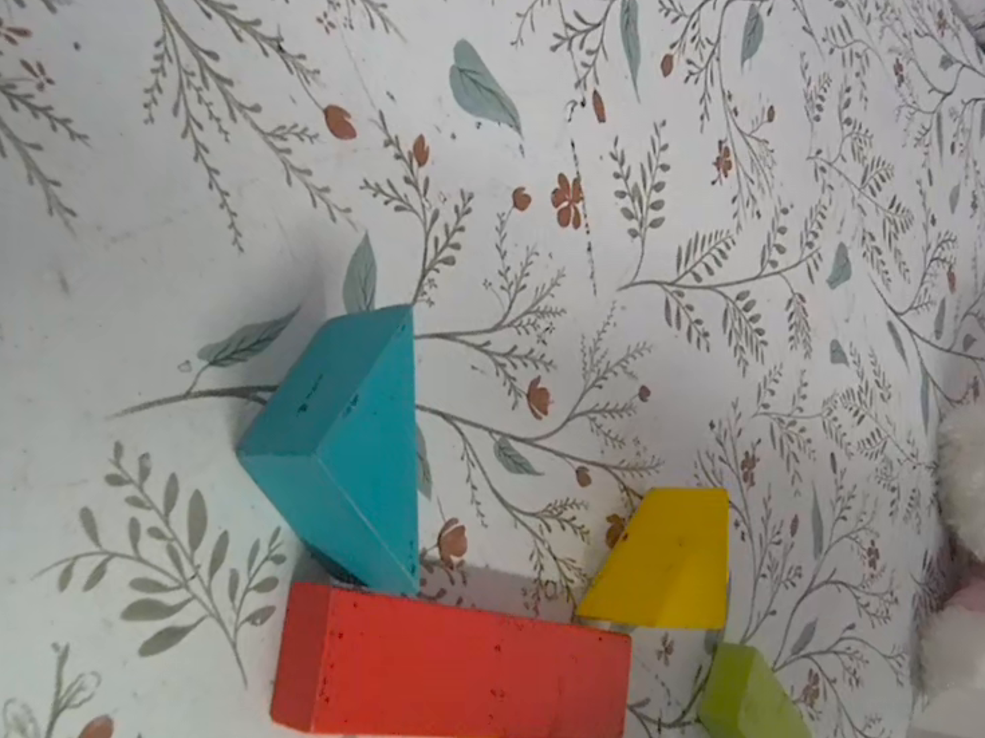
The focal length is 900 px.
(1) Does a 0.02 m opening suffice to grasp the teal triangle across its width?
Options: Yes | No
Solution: No
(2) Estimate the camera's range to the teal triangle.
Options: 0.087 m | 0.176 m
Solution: 0.176 m
